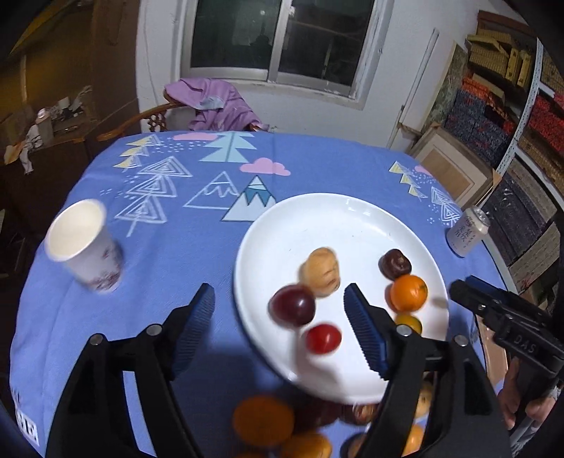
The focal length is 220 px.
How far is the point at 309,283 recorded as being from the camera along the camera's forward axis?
0.656 ft

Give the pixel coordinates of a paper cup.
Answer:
(83, 247)

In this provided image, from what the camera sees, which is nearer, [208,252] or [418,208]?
[208,252]

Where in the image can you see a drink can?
[467, 236]

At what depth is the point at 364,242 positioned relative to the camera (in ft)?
0.922

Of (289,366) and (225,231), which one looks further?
(225,231)

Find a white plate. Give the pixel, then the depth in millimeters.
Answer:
[338,226], 289 millimeters

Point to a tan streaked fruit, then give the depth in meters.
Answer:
[321, 271], 0.195 meters

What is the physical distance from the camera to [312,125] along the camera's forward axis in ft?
4.024

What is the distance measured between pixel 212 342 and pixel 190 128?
39.37 inches

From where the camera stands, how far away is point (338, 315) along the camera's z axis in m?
0.206

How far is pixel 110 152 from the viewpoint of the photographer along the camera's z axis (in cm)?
34.5

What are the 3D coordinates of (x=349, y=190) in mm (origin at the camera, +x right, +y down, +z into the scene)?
(129, -76, 373)

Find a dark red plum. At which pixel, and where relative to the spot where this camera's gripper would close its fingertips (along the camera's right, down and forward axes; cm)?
(292,305), offset (1.1, 2.5, 3.9)

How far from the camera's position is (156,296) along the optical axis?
0.630ft

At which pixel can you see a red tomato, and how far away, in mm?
(323,338), 161 mm

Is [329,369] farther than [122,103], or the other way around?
[122,103]

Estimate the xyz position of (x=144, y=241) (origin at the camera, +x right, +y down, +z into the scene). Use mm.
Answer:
(-166, 11, 233)

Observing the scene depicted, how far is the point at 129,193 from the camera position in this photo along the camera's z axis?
281 mm

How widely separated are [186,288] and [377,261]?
0.235 meters

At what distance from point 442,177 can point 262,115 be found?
45.81 inches

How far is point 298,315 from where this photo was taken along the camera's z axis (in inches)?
6.69

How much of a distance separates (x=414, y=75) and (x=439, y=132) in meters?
0.423
